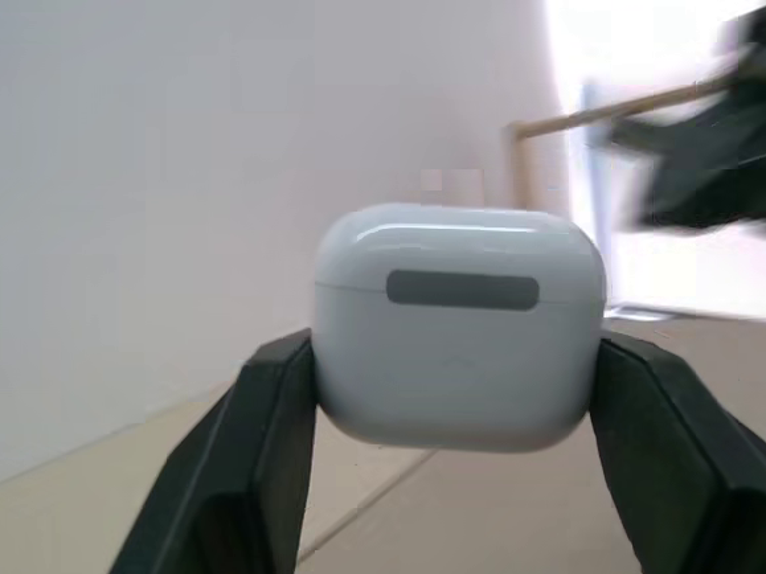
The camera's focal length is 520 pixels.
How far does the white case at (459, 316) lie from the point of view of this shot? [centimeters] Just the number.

8.6

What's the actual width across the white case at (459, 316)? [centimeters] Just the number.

4.7

